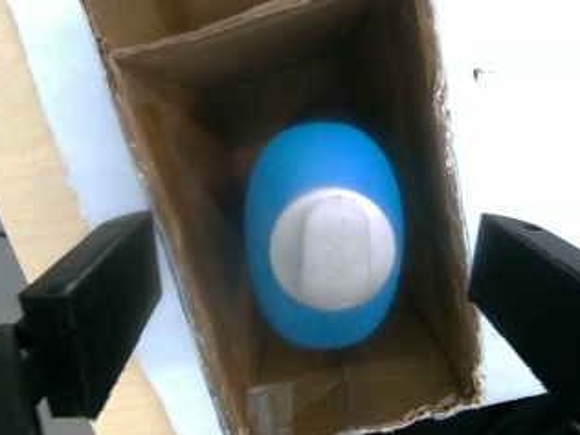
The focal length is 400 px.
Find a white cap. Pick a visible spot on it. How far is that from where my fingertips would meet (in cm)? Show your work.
Where the fingertips would meet: pixel (309, 246), depth: about 11.4 cm
White cap: pixel (333, 234), depth: about 9.5 cm
Ahead = object depth - fingertip depth = 9.5 - 11.4 = -1.9 cm
Right of the fingertips: about 0.4 cm
Down from the fingertips: about -0.4 cm
Total distance = sqrt(ahead^2 + right^2 + down^2) = sqrt((-1.9)^2 + 0.4^2 + (-0.4)^2) = 2.0 cm
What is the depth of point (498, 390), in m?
0.318
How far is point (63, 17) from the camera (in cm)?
28.3
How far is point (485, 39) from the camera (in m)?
0.265
